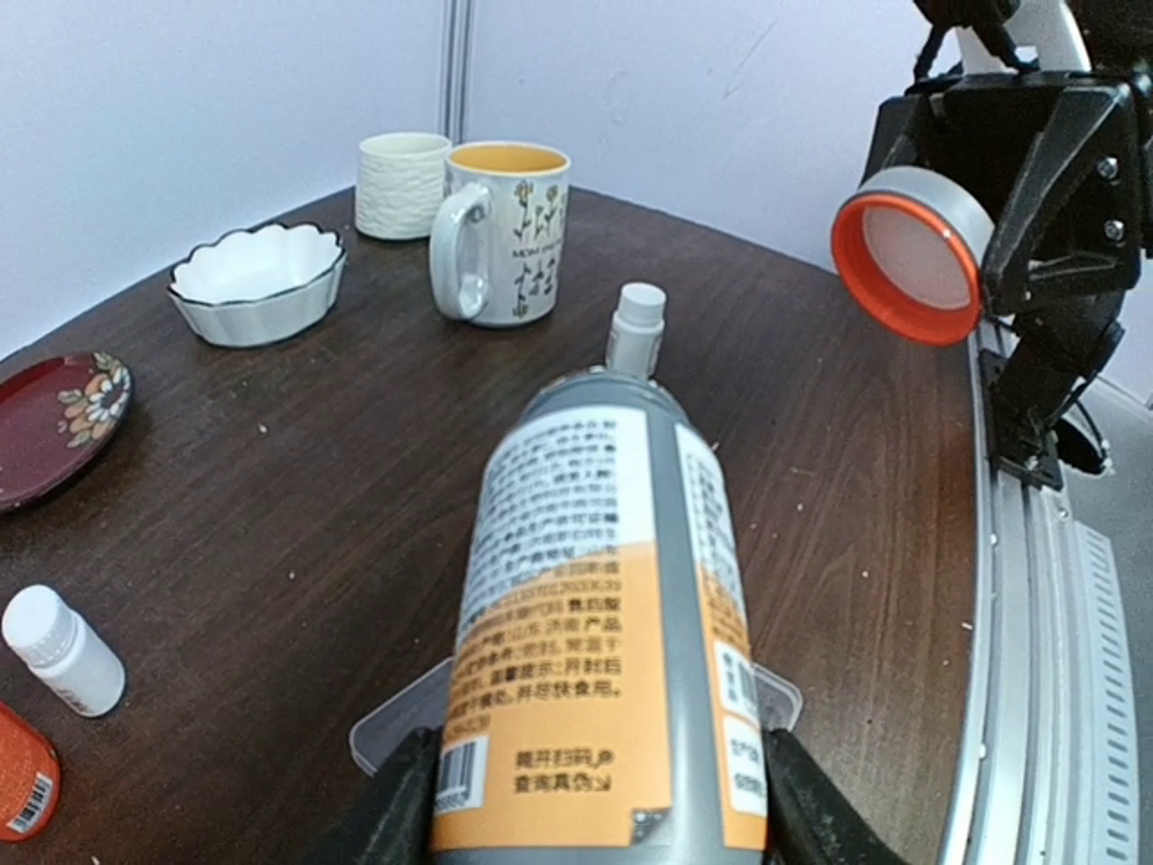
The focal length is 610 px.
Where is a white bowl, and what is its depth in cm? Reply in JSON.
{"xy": [258, 301], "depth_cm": 35.2}
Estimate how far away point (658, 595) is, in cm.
8.4
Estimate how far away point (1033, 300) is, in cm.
13.3
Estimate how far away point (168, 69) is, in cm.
39.2
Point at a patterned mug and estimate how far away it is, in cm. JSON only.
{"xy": [498, 229], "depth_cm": 37.4}
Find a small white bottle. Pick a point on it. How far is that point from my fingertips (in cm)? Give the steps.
Where the fingertips would meet: pixel (599, 765), depth ≈ 9.3 cm
Small white bottle: pixel (638, 319), depth ≈ 37.3 cm
Ahead = object depth - fingertip depth = 37.3 - 9.3 = 28.0 cm
Right of the fingertips ≈ 2.7 cm
Down from the fingertips ≈ -13.5 cm
Straight-line distance = √(ahead² + right² + down²) = √(28.0² + 2.7² + (-13.5)²) = 31.2 cm
